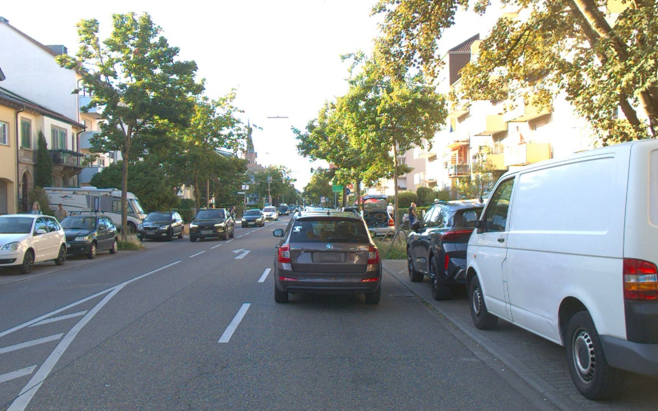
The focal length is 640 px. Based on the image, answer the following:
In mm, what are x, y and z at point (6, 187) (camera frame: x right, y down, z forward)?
(-20484, -1080, 40405)

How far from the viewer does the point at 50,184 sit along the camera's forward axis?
141 ft

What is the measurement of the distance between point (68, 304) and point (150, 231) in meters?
21.6

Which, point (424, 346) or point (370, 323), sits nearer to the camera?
point (424, 346)

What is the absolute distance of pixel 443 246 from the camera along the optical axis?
399 inches

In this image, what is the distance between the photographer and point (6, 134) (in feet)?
129

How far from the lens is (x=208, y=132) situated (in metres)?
41.4

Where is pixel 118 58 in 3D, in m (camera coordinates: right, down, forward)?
(-8.62, -5.74, 26.17)

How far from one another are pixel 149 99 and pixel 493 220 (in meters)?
19.1

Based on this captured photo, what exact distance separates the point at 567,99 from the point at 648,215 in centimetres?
899

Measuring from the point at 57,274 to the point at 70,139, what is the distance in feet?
113

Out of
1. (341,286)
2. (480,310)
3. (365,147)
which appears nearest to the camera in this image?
(480,310)

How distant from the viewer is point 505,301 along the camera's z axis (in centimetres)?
724

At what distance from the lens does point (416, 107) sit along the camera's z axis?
66.2ft

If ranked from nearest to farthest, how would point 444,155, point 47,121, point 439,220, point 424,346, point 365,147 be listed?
1. point 424,346
2. point 439,220
3. point 365,147
4. point 47,121
5. point 444,155

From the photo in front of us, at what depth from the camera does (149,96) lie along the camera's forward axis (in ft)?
91.6

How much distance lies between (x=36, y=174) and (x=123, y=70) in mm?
20400

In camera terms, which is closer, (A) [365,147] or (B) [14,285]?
(B) [14,285]

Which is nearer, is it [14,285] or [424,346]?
[424,346]

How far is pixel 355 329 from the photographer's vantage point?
820 cm

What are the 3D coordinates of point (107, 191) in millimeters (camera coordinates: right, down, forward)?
(-14669, -898, 42293)

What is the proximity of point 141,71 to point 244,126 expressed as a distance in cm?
1671

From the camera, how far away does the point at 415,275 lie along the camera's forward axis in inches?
523
